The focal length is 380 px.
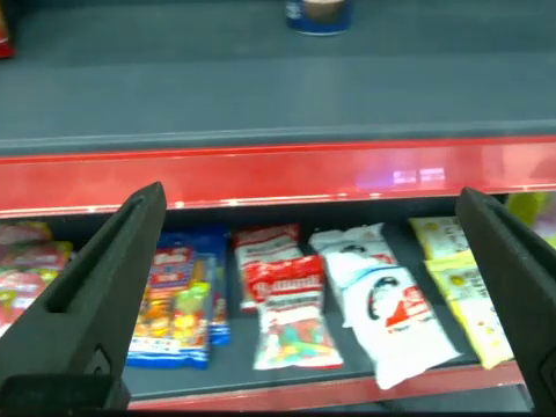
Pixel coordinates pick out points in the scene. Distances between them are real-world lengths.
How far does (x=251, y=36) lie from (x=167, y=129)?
0.582ft

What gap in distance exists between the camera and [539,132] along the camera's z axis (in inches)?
9.82

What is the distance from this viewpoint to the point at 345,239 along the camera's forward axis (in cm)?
68.9

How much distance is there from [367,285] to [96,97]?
43.5cm

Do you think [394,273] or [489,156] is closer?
[489,156]

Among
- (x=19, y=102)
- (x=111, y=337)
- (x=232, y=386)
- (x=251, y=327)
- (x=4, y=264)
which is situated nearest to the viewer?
(x=111, y=337)

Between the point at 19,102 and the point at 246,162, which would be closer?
the point at 246,162

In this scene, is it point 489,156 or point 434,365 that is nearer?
point 489,156

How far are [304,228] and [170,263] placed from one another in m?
0.245

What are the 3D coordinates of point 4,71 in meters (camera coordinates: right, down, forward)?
(-0.240, -0.120, 0.340)

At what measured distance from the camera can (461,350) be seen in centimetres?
55.8

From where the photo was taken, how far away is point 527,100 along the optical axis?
28.0 cm

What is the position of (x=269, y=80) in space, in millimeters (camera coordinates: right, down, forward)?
(-7, -104, 312)

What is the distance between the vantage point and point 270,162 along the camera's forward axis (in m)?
0.248

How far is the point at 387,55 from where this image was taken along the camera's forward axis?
1.136 feet

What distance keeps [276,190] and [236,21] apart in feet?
0.825

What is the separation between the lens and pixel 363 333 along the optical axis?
0.560m

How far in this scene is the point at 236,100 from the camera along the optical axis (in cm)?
28.9

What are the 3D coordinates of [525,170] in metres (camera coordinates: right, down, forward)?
(0.168, -0.026, 0.255)

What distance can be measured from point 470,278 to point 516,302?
0.596m

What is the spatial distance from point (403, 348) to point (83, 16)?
58.1 cm

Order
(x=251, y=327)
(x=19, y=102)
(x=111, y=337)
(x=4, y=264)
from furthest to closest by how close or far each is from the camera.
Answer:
(x=4, y=264)
(x=251, y=327)
(x=19, y=102)
(x=111, y=337)

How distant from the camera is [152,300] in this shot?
590mm
